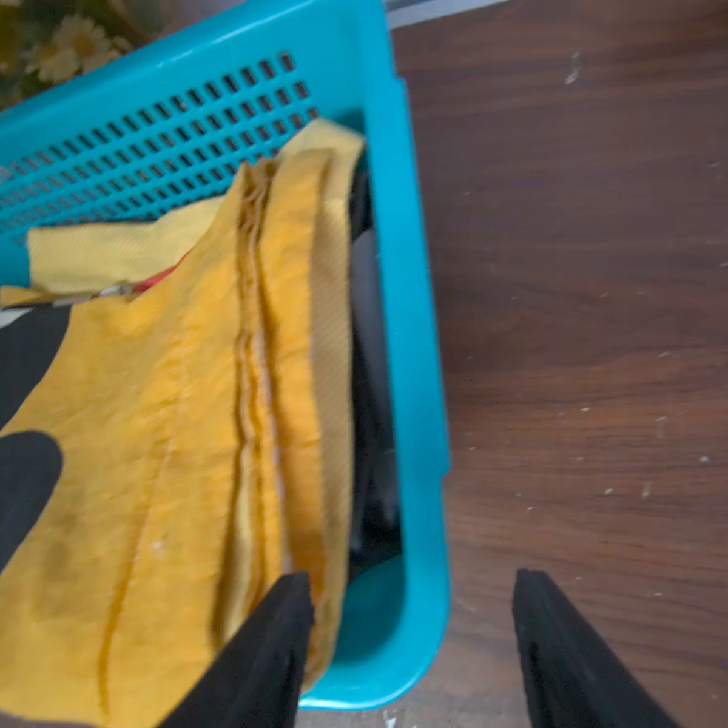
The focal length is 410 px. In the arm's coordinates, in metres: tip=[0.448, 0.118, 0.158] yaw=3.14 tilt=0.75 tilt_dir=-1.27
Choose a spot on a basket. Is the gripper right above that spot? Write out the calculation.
Basket: at (131, 142)
Where the gripper would land: (414, 569)
Error right in the picture ~ -0.156 m
Error up in the picture ~ 0.189 m
Picture right, in the arm's axes = (cos(yaw), sin(yaw)) = (cos(3.14), sin(3.14)) = (-1.000, 0.002)
Picture up, in the arm's axes = (-sin(yaw), cos(yaw)) = (-0.002, -1.000)
Move = error right * picture right + error up * picture up = -0.156 * (-1.000, 0.002) + 0.189 * (-0.002, -1.000) = (0.156, -0.189) m
Target = tip + move = (0.448, 0.118) + (0.156, -0.189) = (0.604, -0.071) m
Length of the move = sqrt(0.156**2 + (-0.189)**2) = 0.245 m
Lined up (within 0.02 m)? 0.245 >= 0.02, so no
